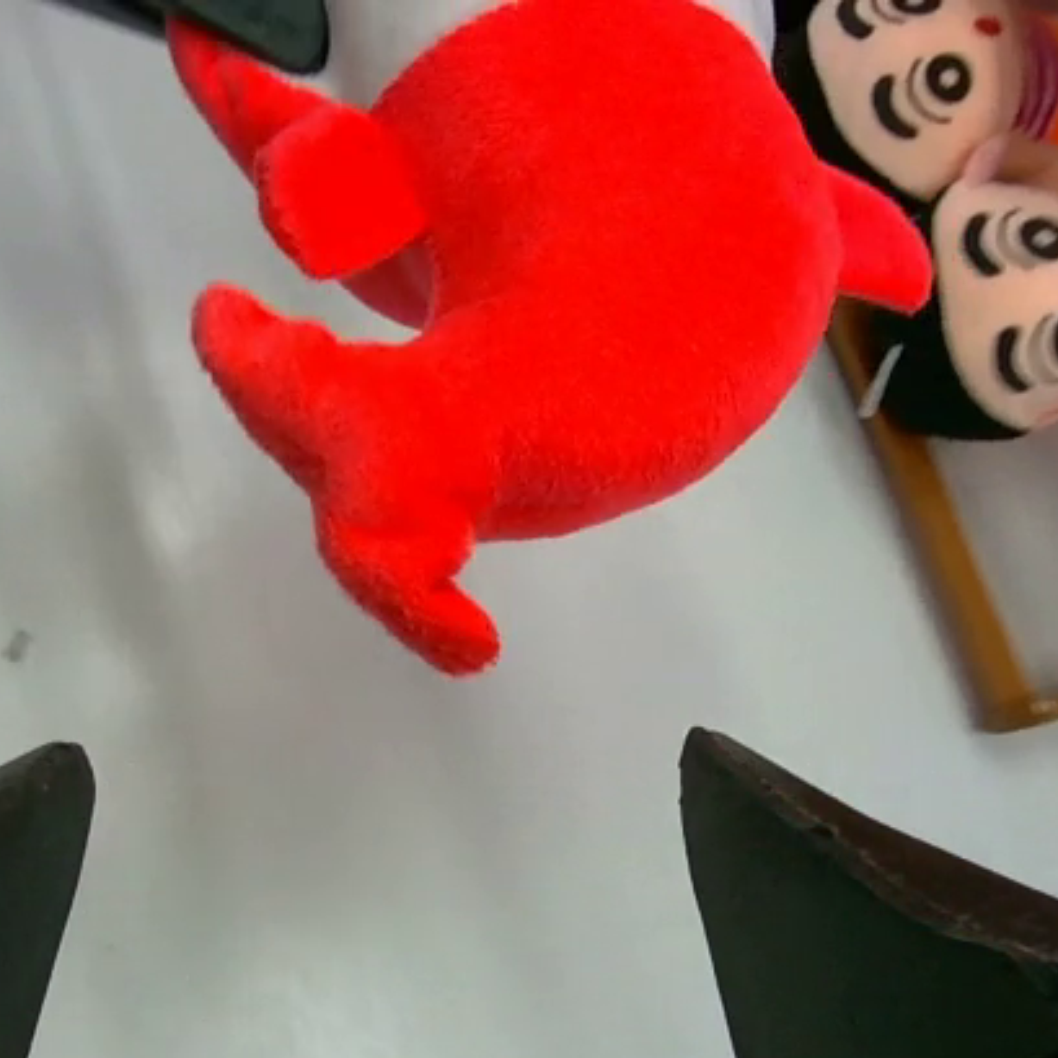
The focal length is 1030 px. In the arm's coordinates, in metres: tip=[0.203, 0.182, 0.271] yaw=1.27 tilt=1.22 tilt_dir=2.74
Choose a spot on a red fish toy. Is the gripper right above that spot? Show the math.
Red fish toy: pixel (583, 192)
Spot straight below the gripper: (218, 894)
Offset right in the picture ≈ 0.021 m
Offset up in the picture ≈ 0.080 m
Picture right, in the arm's axes = (cos(yaw), sin(yaw)) = (cos(1.27), sin(1.27)) = (0.296, 0.955)
Picture up, in the arm's axes = (-sin(yaw), cos(yaw)) = (-0.955, 0.296)
Move = offset right × picture right + offset up × picture up = 0.021 × (0.296, 0.955) + 0.080 × (-0.955, 0.296) = (-0.070, 0.044) m
Goal = tip + move = (0.203, 0.182) + (-0.070, 0.044) = (0.133, 0.226) m
Length of the move = √((-0.070)² + 0.044²) = 0.083 m
Lined up (within 0.02 m)? 0.083 ≥ 0.02, so no
